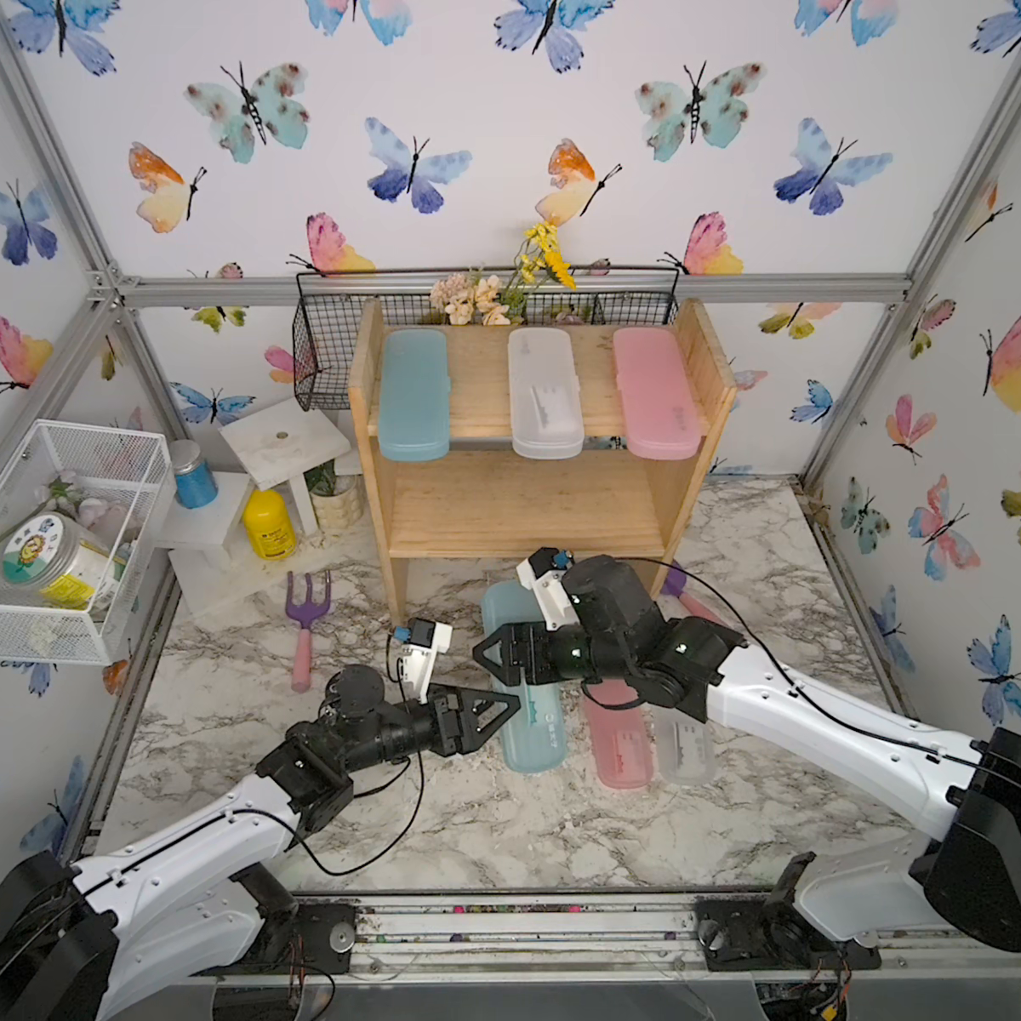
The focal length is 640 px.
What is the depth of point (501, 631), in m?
0.687
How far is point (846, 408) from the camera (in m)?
1.120
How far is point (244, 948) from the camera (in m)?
0.626
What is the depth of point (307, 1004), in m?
0.723
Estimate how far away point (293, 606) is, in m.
1.054
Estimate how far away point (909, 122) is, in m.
0.815
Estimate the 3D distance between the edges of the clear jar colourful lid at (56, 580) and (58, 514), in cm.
7.0
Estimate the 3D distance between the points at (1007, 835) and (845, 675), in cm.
61.5
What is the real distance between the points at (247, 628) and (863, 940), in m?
0.928
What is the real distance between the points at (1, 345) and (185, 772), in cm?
59.4
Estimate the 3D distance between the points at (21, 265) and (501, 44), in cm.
64.9
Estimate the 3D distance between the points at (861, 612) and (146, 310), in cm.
127.1
